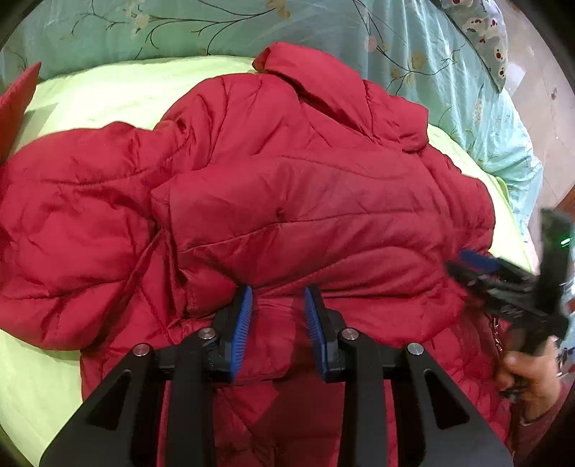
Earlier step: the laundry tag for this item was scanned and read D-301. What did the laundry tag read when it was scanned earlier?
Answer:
The laundry tag read D-301.
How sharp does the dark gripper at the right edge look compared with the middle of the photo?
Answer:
Noticeably blurrier
Farther one, the red quilted puffer jacket near 306,200 or pixel 197,339?
Answer:
The red quilted puffer jacket near 306,200.
how much further back is pixel 274,363 compared to pixel 198,338
Answer:
Approx. 0.8 inches.
Where along the depth axis is pixel 384,204, counting from the camera?
Answer:
Approx. 4.9 inches.
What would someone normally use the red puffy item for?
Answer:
Keeping warm in cold weather
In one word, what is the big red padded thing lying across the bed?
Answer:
Jacket
How far do you reckon pixel 197,339 is from the red quilted puffer jacket near 306,200?
Answer:
Approx. 3.2 inches.
